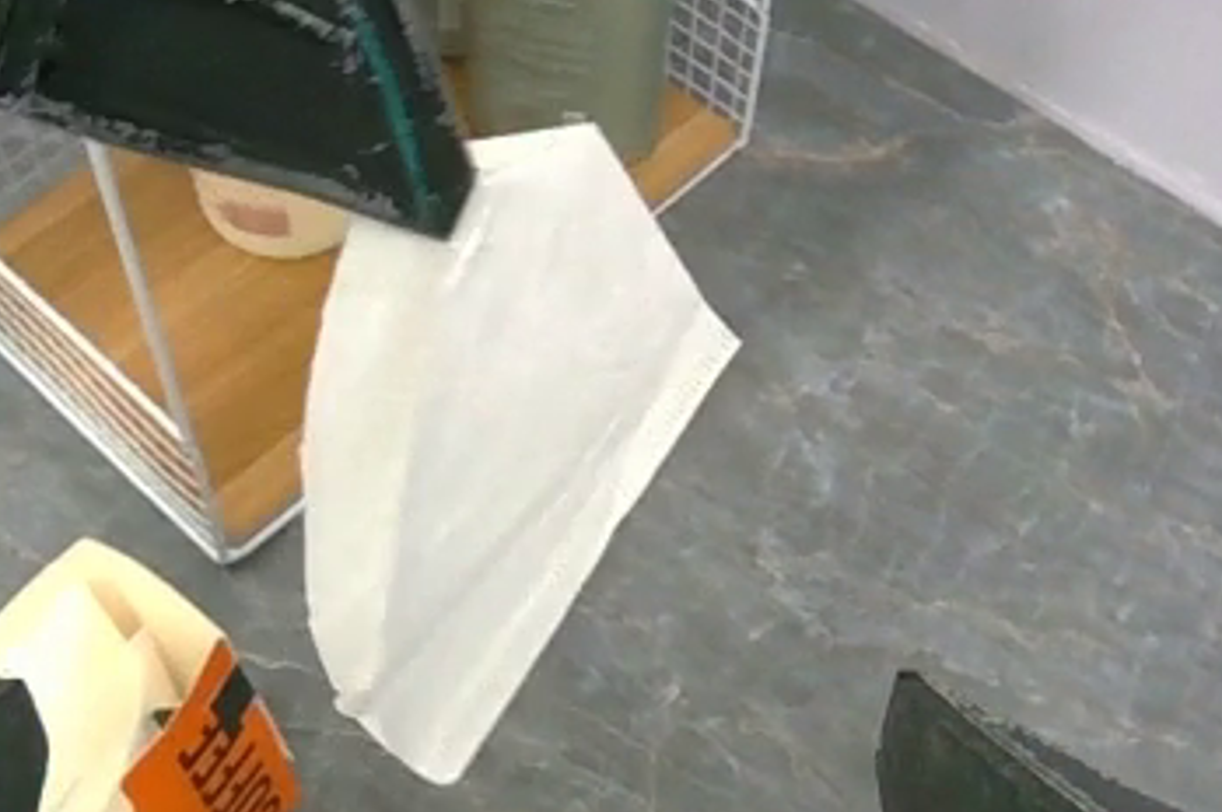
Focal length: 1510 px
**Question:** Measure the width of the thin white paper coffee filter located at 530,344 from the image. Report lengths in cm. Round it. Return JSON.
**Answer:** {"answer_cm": 10}

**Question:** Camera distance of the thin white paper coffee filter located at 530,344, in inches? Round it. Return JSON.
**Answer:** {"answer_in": 10}

